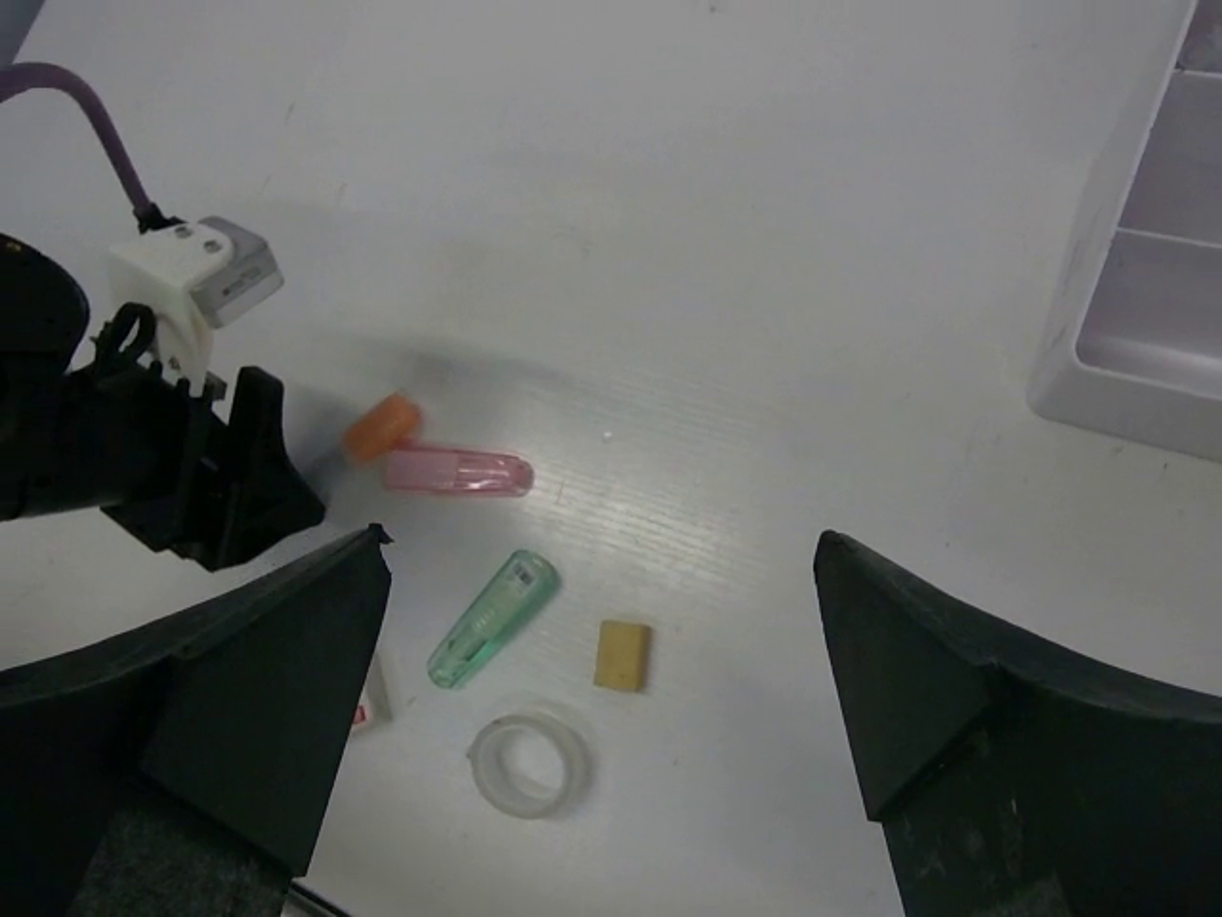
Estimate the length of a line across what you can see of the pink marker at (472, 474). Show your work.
Actual size ≈ 8.4 cm
Edges: (386, 465), (531, 481)
Size in pixels = √((531 - 386)² + (481 - 465)²) = 146 px
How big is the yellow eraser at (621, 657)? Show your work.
Actual size ≈ 3.2 cm
Edges: (618, 690), (626, 624)
Size in pixels = √((626 - 618)² + (690 - 624)²) = 66 px
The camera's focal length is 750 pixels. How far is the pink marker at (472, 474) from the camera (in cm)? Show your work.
Depth = focal length · actual size / size in pixels = 750 · 8.4 / 146 = 43.2 cm
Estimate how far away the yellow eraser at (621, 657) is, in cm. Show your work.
Depth = focal length · actual size / size in pixels = 750 · 3.2 / 66 = 36.4 cm
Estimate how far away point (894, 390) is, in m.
0.372
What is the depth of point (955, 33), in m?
0.408
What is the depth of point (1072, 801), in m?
0.063
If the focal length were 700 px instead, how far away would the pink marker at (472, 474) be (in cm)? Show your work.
Depth = focal length · actual size / size in pixels = 700 · 8.4 / 146 = 40.3 cm
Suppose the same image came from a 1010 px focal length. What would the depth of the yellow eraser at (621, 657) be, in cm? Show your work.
Depth = focal length · actual size / size in pixels = 1010 · 3.2 / 66 = 49.0 cm
